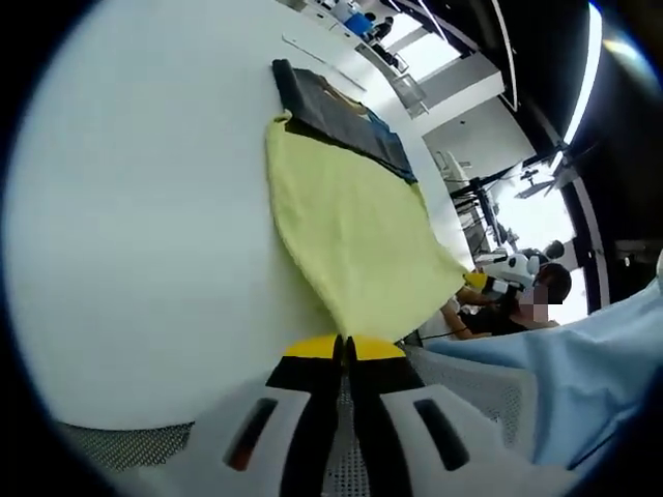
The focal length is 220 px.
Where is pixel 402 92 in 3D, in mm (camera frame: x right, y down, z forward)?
(799, -1988, 2306)

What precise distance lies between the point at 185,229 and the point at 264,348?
0.096 metres

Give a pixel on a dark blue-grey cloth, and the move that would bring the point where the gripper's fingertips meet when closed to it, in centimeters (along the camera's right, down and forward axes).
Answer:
[332, 109], offset (-1.3, -26.4, 17.7)

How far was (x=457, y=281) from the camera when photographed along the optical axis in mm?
345

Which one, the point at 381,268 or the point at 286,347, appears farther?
the point at 381,268

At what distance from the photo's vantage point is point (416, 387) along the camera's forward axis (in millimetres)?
64

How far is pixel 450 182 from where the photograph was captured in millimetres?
2248

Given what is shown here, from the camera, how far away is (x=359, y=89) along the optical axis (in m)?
0.497

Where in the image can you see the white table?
(135, 228)

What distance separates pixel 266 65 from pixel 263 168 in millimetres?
218

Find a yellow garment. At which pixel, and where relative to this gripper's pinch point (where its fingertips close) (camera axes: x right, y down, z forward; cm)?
(352, 228), offset (1.4, -6.6, 9.7)

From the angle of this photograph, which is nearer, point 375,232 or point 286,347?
point 286,347

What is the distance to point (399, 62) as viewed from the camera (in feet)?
10.494

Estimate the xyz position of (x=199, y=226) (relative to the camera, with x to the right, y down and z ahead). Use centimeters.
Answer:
(-9.7, -1.2, 12.5)

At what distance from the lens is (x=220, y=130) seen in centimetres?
15.7

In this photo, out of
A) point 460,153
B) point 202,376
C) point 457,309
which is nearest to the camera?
point 202,376

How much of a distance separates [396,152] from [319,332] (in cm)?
39.5

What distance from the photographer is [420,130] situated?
4008mm

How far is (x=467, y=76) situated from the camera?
273.2cm

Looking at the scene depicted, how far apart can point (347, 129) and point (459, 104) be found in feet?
15.059
